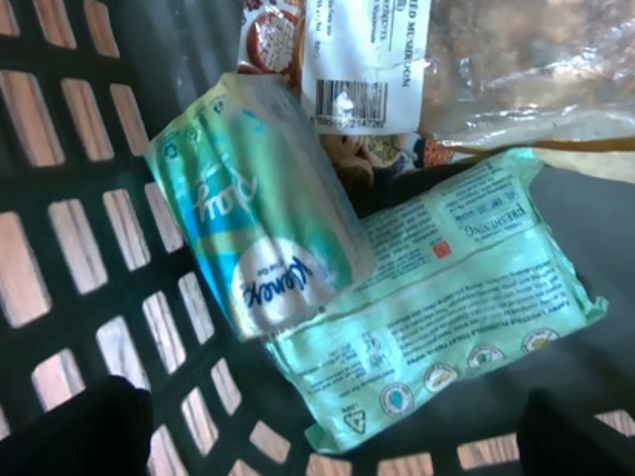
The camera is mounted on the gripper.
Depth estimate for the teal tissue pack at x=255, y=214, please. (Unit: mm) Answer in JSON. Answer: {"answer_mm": 152}
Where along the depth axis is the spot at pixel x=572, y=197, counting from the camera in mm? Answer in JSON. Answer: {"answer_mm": 184}
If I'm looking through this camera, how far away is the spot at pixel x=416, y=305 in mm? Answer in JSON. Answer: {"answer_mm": 178}
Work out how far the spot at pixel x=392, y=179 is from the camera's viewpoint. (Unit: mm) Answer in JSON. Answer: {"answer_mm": 178}
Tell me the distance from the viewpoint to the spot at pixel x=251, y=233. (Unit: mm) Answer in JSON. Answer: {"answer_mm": 154}
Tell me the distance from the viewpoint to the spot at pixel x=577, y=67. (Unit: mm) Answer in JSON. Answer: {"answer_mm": 151}
